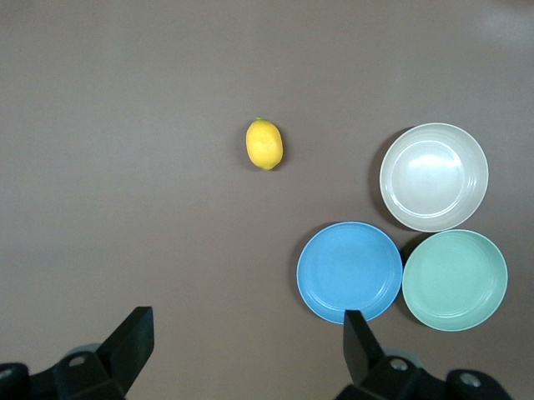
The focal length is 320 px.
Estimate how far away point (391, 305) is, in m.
0.627
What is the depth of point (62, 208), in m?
0.618
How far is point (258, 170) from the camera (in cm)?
60.8
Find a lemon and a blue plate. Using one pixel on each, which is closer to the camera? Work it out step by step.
Lemon: pixel (264, 139), depth ≈ 53.9 cm
Blue plate: pixel (349, 268), depth ≈ 61.4 cm
Comparison: 53.9 < 61.4
Closer: lemon
